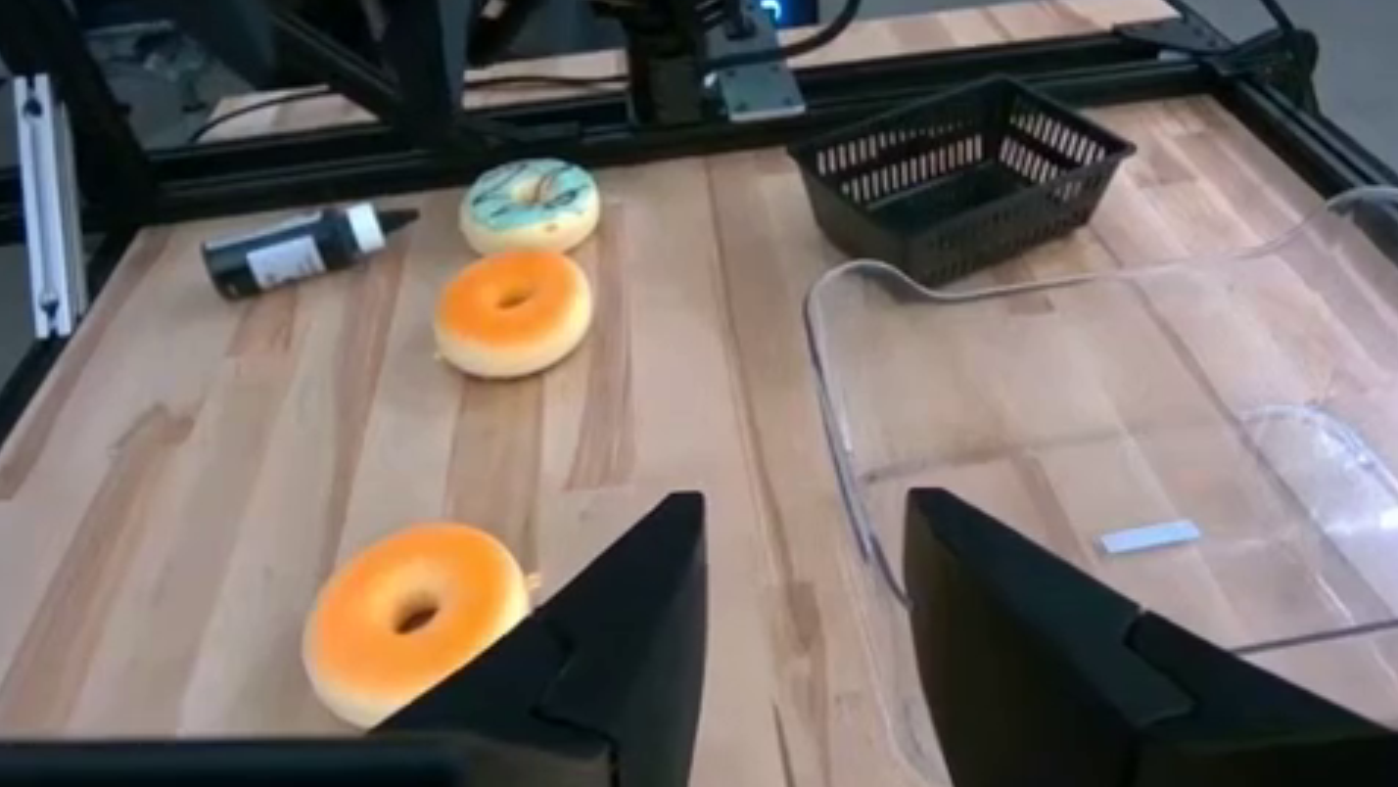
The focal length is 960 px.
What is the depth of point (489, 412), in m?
0.469
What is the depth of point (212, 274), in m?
0.536
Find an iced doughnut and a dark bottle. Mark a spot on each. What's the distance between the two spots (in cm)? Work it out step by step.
Iced doughnut: at (530, 207), depth: about 55.3 cm
Dark bottle: at (306, 242), depth: about 54.5 cm
Gap in the image plane: about 12.8 cm
Depth gap = 55.3 - 54.5 = 0.8 cm
Distance = sqrt(gap in the image plane^2 + depth gap^2) = sqrt(12.8^2 + 0.8^2) = 12.8 cm
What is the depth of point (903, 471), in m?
0.419
